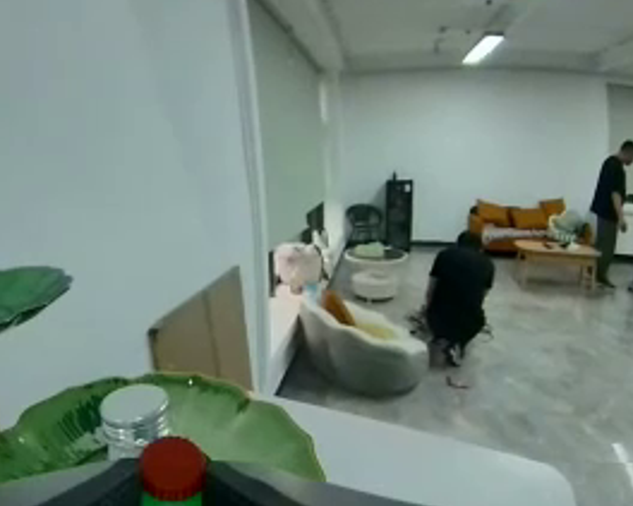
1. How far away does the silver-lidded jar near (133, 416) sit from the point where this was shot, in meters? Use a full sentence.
The z-distance from the camera to the silver-lidded jar near (133, 416) is 0.13 m.
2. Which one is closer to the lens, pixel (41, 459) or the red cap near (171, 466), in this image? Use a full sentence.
In this photo, of pixel (41, 459) and the red cap near (171, 466), the one closer to the camera is the red cap near (171, 466).
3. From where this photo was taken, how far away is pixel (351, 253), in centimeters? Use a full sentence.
The camera is separated from pixel (351, 253) by 399 cm.
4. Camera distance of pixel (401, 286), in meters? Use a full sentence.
Seen from the camera, pixel (401, 286) lies at a depth of 4.28 m.
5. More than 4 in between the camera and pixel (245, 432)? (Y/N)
Y
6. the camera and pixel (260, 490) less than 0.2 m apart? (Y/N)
Y
